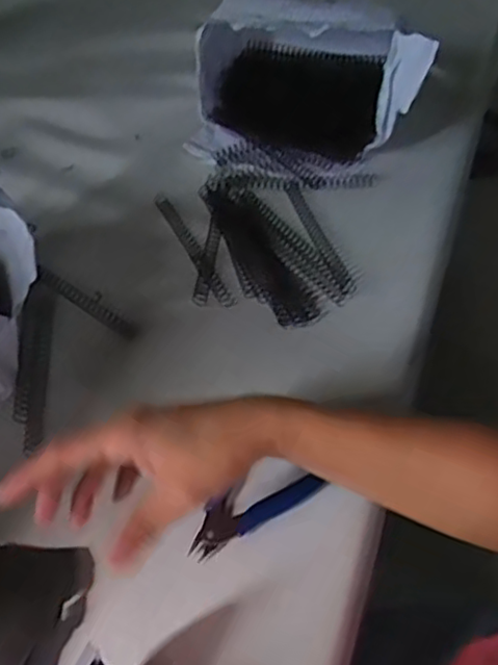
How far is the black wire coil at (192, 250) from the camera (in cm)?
61.7
